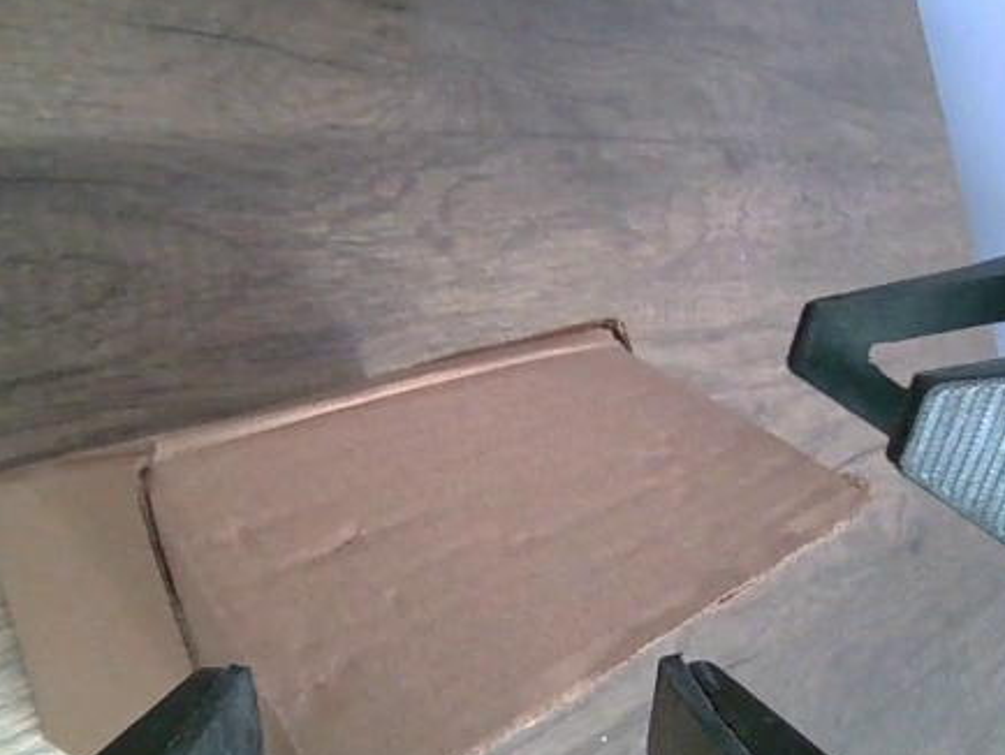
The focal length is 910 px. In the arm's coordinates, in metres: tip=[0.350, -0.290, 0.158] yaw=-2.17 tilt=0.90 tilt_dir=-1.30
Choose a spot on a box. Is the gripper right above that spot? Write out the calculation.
Box: at (429, 550)
Going straight down, the gripper lands at: (369, 700)
Gap right in the picture ≈ 0.016 m
Gap up in the picture ≈ 0.018 m
Picture right, in the arm's axes = (cos(yaw), sin(yaw)) = (cos(-2.17), sin(-2.17)) = (-0.564, -0.826)
Picture up, in the arm's axes = (-sin(yaw), cos(yaw)) = (0.826, -0.564)
Move = gap right * picture right + gap up * picture up = 0.016 * (-0.564, -0.826) + 0.018 * (0.826, -0.564) = (0.006, -0.023) m
Target = tip + move = (0.350, -0.290) + (0.006, -0.023) = (0.356, -0.313) m
Distance to move = sqrt(0.006^2 + (-0.023)^2) = 0.024 m
Lined up (within 0.02 m)? 0.024 >= 0.02, so no
